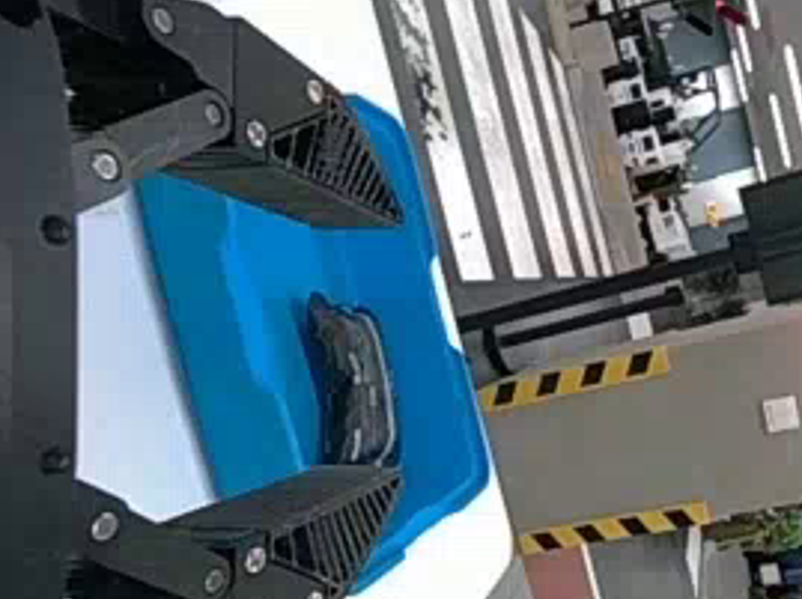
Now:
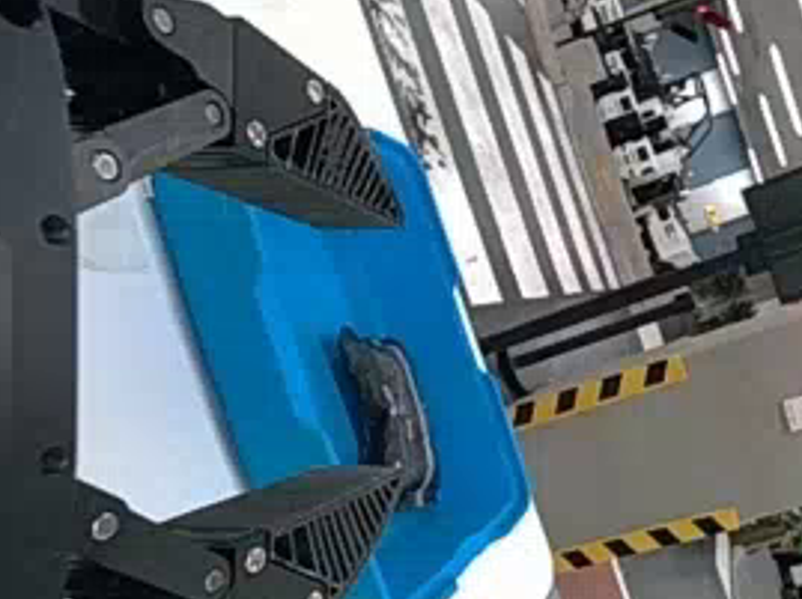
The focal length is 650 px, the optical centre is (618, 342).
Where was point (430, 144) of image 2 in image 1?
[433, 115]
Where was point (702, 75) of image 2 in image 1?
[714, 69]
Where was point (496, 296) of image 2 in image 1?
[487, 273]
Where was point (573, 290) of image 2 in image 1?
[566, 274]
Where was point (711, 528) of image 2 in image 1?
[682, 521]
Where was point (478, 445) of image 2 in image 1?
[442, 420]
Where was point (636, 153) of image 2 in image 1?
[642, 142]
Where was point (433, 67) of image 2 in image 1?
[443, 36]
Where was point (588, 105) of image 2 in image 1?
[598, 90]
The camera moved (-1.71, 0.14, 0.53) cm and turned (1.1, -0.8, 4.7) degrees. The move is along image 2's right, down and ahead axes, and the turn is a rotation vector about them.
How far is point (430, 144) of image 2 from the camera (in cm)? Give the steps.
Match in image 1: (433, 115)
Lens distortion: small
Without the rotation = (433, 115) rotated by (-1.1, 0.8, -4.7) degrees = (427, 145)
Parallax in x = 427 − 430 = -3 px, too small to triangulate
Estimated depth ≈ 283.8 cm
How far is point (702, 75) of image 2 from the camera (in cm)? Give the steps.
Match in image 1: (714, 69)
Lens distortion: small
Without the rotation = (714, 69) rotated by (-1.1, 0.8, -4.7) degrees = (700, 76)
Parallax in x = 700 − 702 = -2 px, too small to triangulate
Estimated depth ≈ 1042.5 cm
